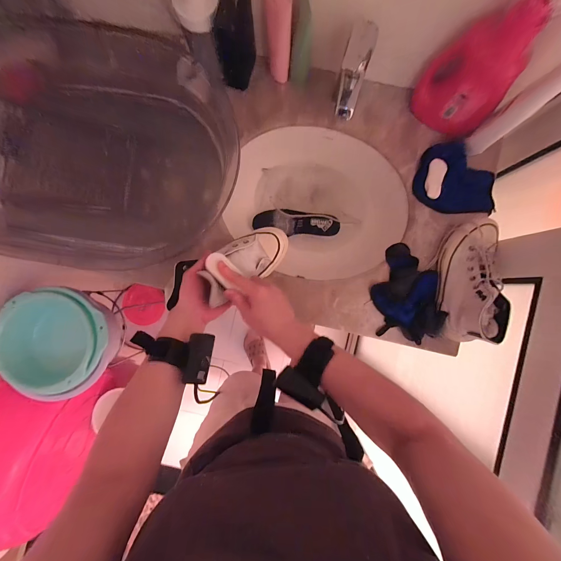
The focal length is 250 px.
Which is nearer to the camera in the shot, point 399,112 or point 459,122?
point 459,122

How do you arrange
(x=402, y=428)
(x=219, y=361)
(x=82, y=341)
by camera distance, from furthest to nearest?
1. (x=219, y=361)
2. (x=82, y=341)
3. (x=402, y=428)

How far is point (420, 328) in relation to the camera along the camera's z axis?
52.1 centimetres

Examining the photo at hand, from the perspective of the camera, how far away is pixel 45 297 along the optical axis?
0.85 meters

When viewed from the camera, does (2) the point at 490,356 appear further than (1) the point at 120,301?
No

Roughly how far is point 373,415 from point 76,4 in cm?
87.0

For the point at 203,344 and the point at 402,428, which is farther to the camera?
the point at 203,344

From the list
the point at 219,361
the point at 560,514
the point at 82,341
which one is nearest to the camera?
the point at 560,514

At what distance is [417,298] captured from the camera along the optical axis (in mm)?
516

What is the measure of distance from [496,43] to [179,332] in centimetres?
67.4

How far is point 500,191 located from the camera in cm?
60.4

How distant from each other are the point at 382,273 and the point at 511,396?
298 mm

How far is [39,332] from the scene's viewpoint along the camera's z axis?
33.05 inches

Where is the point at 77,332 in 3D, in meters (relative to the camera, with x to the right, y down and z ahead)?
(-0.716, 0.184, 0.885)

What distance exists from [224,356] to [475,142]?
123.7 cm

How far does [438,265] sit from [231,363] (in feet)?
3.51

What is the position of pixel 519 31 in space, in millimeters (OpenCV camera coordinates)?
(349, -364, 367)

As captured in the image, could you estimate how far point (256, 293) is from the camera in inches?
15.47

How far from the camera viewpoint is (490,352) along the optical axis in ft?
1.62

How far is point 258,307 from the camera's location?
1.288 feet

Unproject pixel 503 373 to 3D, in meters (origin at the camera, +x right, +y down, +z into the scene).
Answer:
(0.403, 0.168, 0.453)

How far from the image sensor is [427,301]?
0.51m

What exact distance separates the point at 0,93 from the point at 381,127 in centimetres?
87.1
